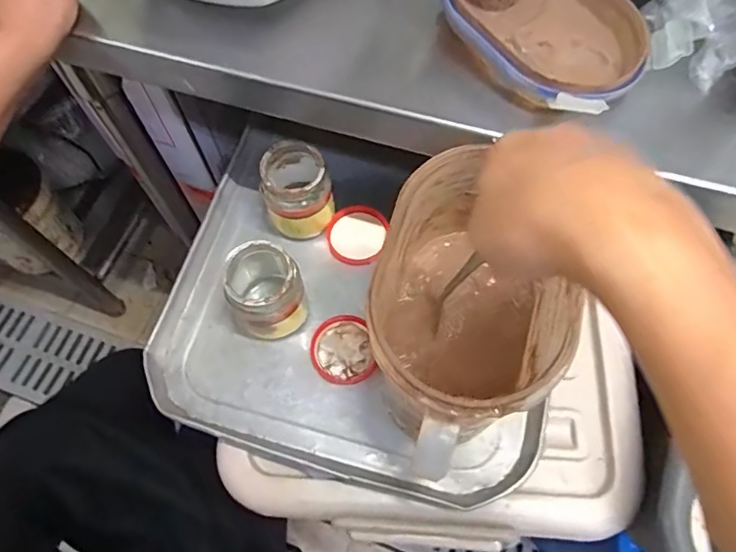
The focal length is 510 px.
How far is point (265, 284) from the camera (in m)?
0.441
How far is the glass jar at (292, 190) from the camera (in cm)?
51.0
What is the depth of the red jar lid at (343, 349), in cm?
48.3
